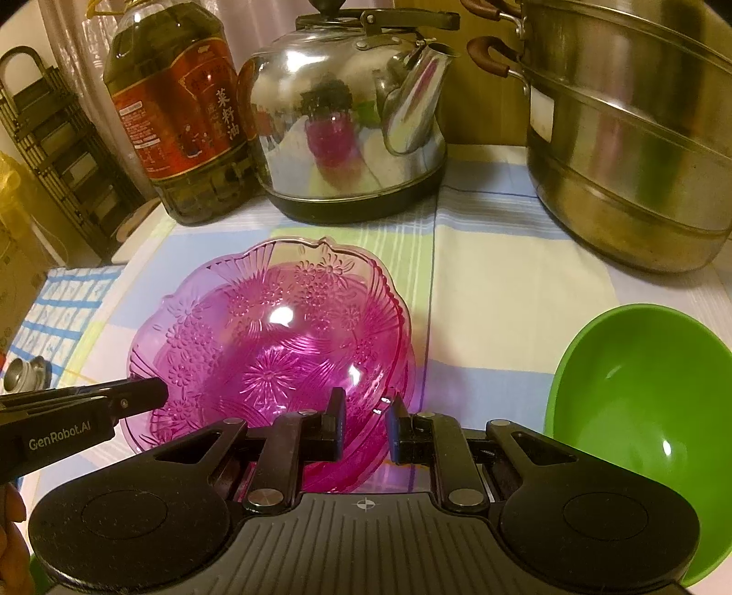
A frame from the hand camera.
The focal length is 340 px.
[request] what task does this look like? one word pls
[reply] Stacking
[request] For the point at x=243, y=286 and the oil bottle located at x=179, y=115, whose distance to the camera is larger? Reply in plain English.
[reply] Out of the point at x=243, y=286 and the oil bottle located at x=179, y=115, the one further from the camera is the oil bottle located at x=179, y=115.
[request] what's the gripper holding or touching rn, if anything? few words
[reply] rim of a pink bowl
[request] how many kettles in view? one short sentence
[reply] There is one kettle.
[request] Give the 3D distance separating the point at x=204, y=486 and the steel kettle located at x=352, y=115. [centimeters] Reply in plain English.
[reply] A straight line from the point at x=204, y=486 to the steel kettle located at x=352, y=115 would be 27.8 cm long.
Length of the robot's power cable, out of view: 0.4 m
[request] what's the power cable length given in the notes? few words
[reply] 0.4 m
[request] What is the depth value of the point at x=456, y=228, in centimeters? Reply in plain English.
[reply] The point at x=456, y=228 lies at roughly 30.1 cm from the camera.
